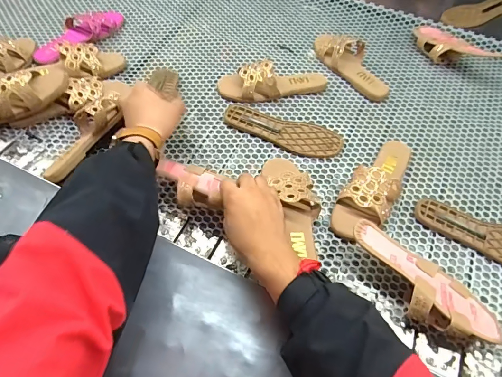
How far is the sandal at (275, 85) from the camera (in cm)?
75.3
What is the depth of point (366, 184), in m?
0.583
